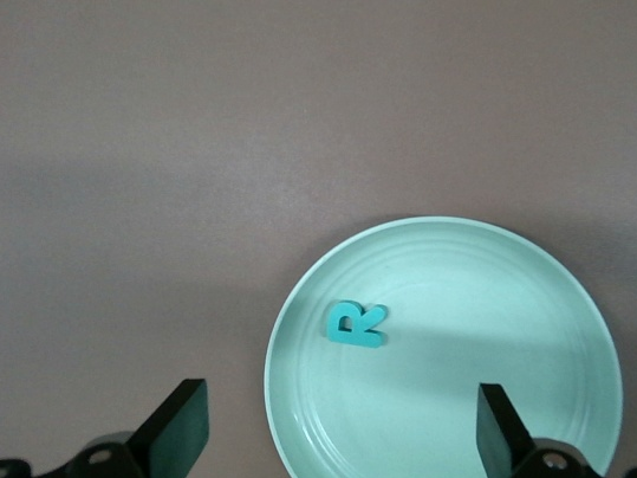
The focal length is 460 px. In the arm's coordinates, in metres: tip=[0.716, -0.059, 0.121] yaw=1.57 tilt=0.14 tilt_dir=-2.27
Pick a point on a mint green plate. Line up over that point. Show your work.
Mint green plate: at (372, 425)
Going straight down, the gripper lands at: (375, 334)
Offset right in the image ≈ -0.004 m
Offset up in the image ≈ -0.058 m
Image right, in the arm's axes = (cos(yaw), sin(yaw)) = (cos(1.57), sin(1.57)) = (0.001, 1.000)
Image up, in the arm's axes = (-sin(yaw), cos(yaw)) = (-1.000, 0.001)
Move = offset right × image right + offset up × image up = -0.004 × (0.001, 1.000) + (-0.058) × (-1.000, 0.001) = (0.058, -0.004) m
Goal = tip + move = (0.716, -0.059) + (0.058, -0.004) = (0.774, -0.063) m
Distance to move = √(0.058² + (-0.004)²) = 0.058 m
Lined up already (within 0.02 m)? 0.058 ≥ 0.02, so no
